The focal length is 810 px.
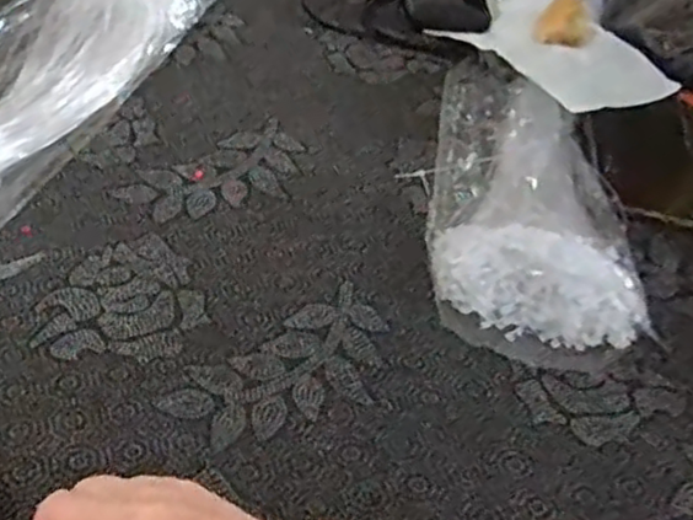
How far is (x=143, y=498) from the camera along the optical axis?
1.148 ft

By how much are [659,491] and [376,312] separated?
7.01 inches

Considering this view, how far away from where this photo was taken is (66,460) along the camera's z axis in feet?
1.33

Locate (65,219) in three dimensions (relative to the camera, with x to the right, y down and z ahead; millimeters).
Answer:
(-188, -27, 520)

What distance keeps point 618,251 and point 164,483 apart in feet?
1.06

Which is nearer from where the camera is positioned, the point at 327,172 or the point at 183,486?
the point at 183,486

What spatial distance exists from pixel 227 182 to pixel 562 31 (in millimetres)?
333

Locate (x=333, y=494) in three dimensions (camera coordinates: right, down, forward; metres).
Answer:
(-0.009, 0.120, 0.429)

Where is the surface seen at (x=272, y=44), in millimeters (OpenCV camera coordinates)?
(-66, -186, 690)

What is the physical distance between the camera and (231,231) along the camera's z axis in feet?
1.76

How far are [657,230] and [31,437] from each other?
43.4cm

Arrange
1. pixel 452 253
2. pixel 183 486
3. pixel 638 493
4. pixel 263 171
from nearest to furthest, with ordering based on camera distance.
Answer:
pixel 183 486, pixel 638 493, pixel 452 253, pixel 263 171

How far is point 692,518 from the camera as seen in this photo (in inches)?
18.21

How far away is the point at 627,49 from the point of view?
718mm

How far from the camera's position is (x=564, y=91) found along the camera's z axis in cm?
65.0

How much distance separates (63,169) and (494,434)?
33.3 centimetres

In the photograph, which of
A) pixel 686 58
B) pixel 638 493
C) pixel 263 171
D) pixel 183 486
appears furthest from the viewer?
pixel 686 58

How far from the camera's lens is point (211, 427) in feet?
1.44

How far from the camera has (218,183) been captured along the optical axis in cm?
56.5

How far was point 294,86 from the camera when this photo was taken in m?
0.66

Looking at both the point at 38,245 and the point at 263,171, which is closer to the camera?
the point at 38,245

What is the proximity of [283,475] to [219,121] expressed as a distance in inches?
11.62
